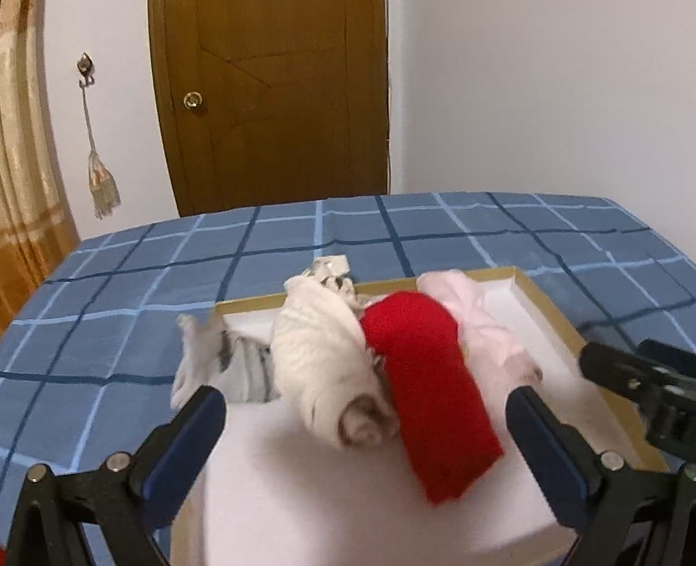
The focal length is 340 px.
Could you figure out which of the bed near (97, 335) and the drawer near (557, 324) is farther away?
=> bed
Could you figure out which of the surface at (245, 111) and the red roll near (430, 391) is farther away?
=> surface at (245, 111)
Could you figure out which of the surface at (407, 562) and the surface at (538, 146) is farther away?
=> surface at (538, 146)
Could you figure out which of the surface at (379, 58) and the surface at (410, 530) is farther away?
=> surface at (379, 58)
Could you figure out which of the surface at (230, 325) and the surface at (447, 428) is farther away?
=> surface at (230, 325)
